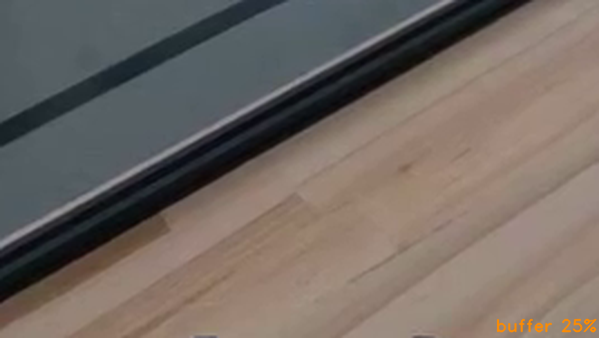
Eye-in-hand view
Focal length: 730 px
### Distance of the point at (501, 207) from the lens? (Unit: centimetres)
44.1 cm

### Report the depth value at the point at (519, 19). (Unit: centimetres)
55.4 cm

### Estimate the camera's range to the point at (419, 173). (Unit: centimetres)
46.0 cm

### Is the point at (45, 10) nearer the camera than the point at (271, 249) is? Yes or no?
no

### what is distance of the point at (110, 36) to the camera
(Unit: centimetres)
195.6 cm

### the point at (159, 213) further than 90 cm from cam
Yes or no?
no

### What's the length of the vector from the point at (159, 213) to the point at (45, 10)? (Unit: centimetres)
177.5 cm

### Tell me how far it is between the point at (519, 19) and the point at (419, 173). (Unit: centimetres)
16.9 cm

